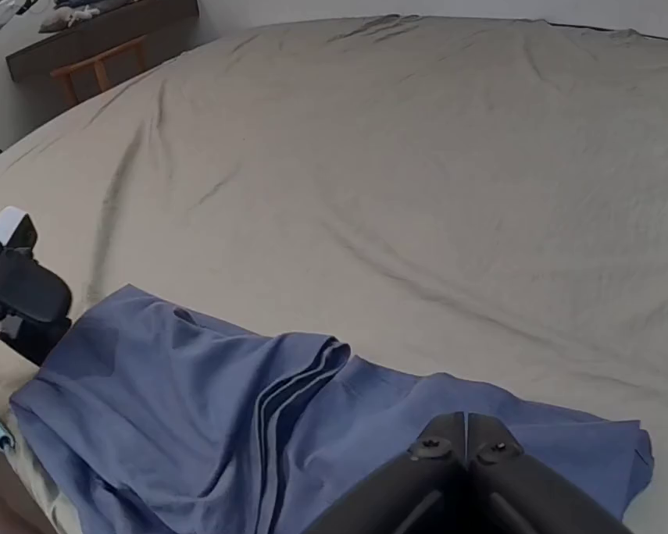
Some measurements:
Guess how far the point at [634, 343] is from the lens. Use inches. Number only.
9.8
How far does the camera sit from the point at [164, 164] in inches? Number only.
25.6
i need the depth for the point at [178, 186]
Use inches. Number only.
22.7
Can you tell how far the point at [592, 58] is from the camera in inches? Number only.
30.1
